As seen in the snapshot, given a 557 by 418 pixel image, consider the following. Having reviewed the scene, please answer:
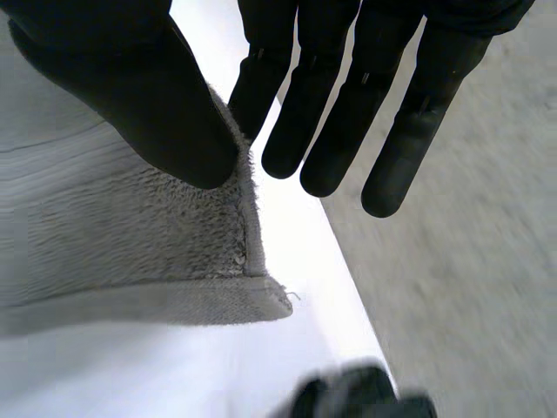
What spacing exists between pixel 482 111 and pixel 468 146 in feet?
0.189

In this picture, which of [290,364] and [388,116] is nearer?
[290,364]

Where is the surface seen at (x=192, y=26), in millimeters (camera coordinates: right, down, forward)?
(-139, -301, 572)

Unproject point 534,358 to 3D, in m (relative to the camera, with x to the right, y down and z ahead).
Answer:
(0.380, 0.223, 0.498)

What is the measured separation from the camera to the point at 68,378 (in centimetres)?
23.0

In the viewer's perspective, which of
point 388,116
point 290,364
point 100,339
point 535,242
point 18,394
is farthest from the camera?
point 388,116

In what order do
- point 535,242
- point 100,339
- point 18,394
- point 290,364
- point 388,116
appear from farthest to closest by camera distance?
point 388,116 → point 535,242 → point 290,364 → point 100,339 → point 18,394

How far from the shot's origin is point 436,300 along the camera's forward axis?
0.572 m

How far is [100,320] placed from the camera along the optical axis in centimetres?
26.1

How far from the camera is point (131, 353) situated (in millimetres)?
269

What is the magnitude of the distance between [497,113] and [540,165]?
0.322ft

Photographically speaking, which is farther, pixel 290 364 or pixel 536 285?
pixel 536 285

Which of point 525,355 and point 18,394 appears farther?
point 525,355

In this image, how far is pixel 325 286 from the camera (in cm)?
55.6

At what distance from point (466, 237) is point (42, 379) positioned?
1.858ft

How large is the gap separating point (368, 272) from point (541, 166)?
31.4cm

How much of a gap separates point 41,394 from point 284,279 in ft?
0.989

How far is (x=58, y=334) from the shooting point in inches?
9.31

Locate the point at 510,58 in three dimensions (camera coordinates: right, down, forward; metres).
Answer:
(0.355, -0.223, 0.513)

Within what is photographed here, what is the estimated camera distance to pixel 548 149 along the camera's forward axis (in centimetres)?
48.8

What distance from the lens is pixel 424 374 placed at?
58.3 cm

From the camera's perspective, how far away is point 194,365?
307 mm

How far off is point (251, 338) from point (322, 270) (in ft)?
0.745
